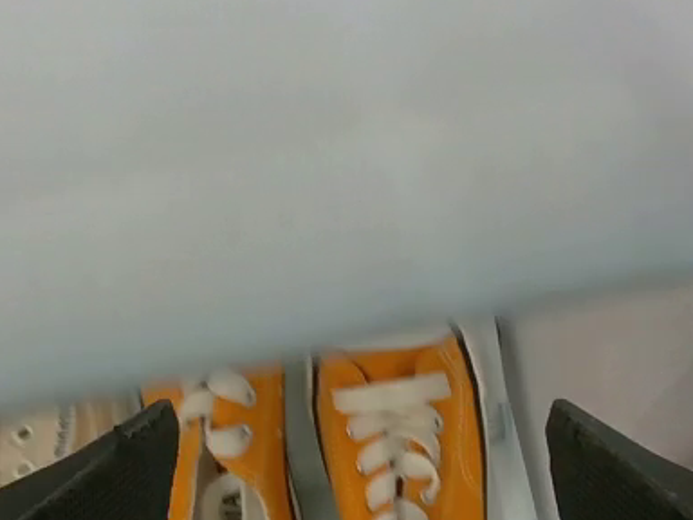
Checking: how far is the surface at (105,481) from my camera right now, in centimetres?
Approximately 10.5 cm.
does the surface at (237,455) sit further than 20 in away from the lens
No.
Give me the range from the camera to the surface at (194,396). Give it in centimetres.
Approximately 29.7 cm.
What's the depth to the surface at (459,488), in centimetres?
Approximately 32.3 cm.
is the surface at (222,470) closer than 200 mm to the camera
No.
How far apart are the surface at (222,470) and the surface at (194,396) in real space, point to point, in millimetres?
Approximately 38 mm.
